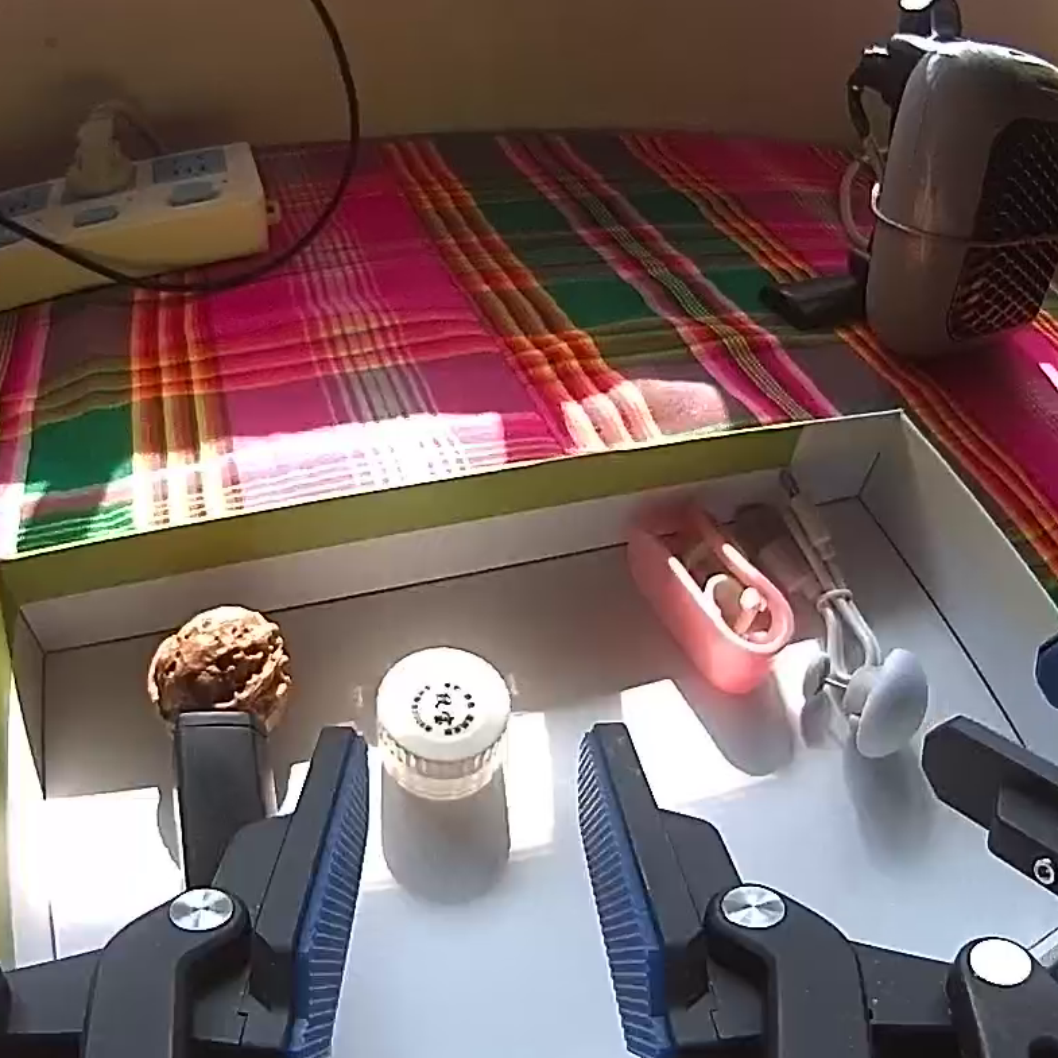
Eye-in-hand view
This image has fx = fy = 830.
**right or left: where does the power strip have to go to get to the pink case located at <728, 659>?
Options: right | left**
right

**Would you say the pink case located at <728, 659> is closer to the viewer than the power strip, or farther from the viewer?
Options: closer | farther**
closer

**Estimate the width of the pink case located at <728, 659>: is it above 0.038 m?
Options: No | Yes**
No

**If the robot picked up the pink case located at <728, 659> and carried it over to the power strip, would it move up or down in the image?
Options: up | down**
up

